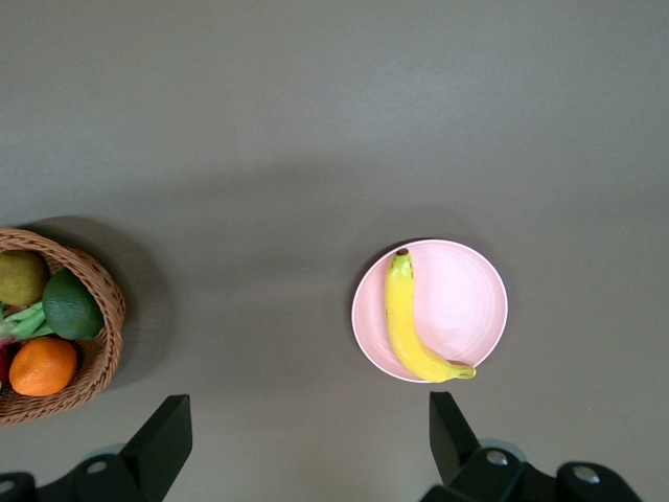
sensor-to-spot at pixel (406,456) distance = 607mm
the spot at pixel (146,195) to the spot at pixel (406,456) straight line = 521mm
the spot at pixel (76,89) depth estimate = 468mm
